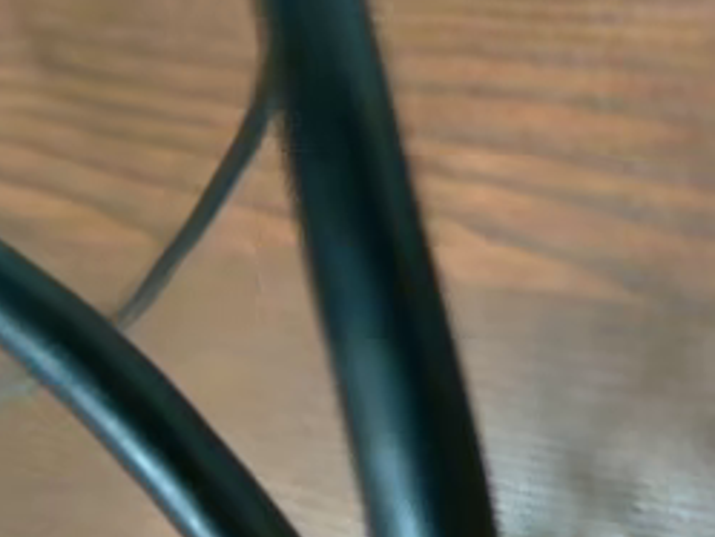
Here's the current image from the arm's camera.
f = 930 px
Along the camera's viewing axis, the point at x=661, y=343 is 27.1 centimetres out.
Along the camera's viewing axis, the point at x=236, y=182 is 34.3 centimetres out.
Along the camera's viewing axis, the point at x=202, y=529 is 7.1 centimetres out.
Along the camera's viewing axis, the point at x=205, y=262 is 34.7 centimetres out.
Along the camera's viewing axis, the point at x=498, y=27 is 30.1 centimetres out.
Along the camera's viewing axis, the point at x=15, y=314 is 7.6 centimetres out.
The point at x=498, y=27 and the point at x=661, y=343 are 11.4 centimetres apart.
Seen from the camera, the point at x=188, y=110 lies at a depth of 35.4 centimetres.
